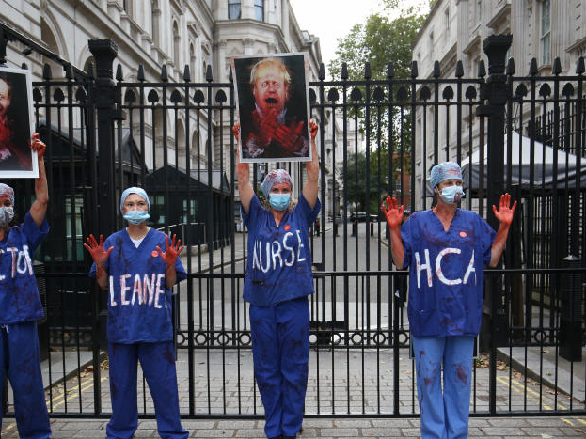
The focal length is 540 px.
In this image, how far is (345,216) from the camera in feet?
16.7

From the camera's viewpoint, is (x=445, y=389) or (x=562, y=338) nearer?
(x=445, y=389)

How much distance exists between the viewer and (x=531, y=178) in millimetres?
5635

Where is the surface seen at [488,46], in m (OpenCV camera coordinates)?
(1.74, -1.54, 4.90)

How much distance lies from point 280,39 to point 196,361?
47.1 meters

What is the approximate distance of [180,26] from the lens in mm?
32521

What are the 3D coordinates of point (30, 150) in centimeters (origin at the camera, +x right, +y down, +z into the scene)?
(-211, -55, 438)

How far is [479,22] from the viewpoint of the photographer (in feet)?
83.7

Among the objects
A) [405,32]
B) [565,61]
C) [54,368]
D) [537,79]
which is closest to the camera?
[537,79]

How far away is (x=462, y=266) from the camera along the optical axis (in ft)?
12.8

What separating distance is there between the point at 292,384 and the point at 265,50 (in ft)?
147

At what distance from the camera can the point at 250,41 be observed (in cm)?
4444

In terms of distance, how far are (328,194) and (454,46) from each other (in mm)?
15644

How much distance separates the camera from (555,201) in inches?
248

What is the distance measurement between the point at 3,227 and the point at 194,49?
34.6m

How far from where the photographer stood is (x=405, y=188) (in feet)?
111

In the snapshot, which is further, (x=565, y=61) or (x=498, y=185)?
(x=565, y=61)

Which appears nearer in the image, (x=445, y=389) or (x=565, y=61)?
(x=445, y=389)

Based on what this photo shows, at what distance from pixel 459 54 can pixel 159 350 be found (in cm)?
2757

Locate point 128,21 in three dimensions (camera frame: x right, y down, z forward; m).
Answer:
(-6.74, -8.09, 22.61)

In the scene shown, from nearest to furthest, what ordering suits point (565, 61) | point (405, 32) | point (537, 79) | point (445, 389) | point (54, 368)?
point (445, 389), point (537, 79), point (54, 368), point (565, 61), point (405, 32)

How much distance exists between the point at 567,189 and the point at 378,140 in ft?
11.3

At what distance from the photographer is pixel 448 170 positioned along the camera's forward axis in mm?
3931
